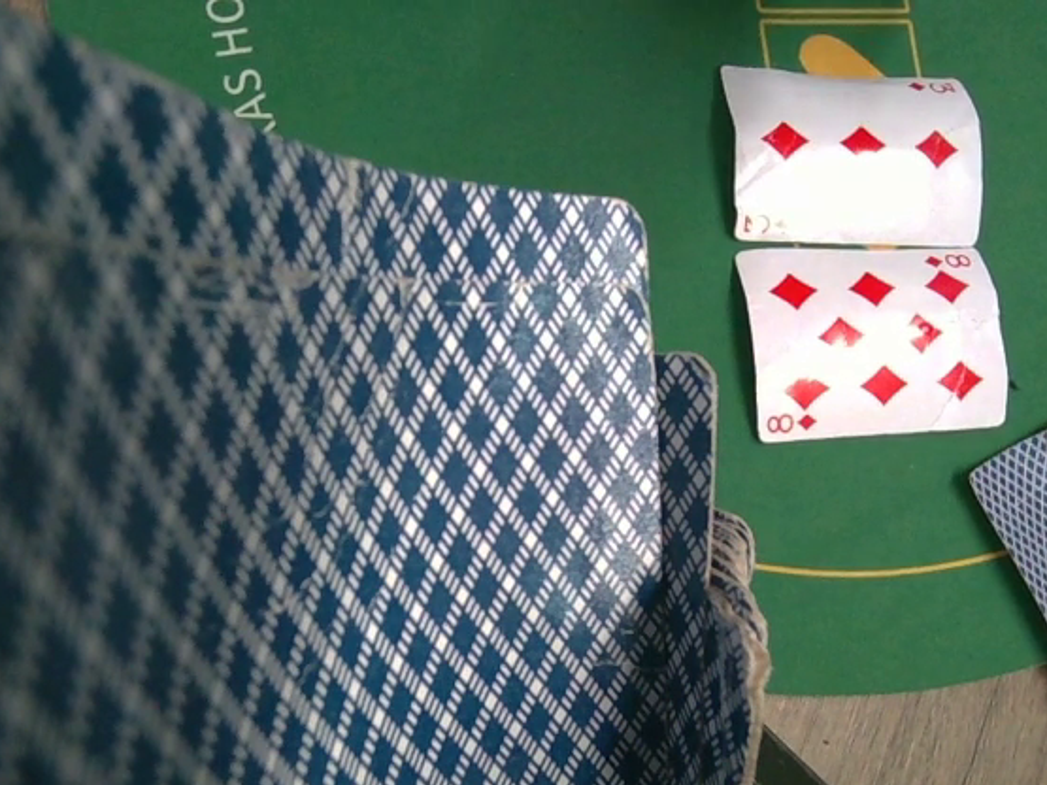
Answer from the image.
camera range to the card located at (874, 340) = 0.23 m
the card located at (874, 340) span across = 0.06 m
